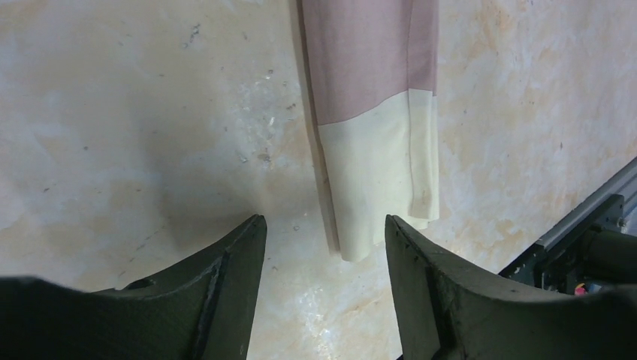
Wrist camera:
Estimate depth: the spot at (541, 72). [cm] 26.5
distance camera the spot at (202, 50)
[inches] 5.0
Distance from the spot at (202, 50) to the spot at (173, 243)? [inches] 3.1
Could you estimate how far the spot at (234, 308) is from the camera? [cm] 9.8
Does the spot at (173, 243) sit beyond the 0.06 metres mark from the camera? Yes
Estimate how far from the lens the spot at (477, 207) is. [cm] 25.2
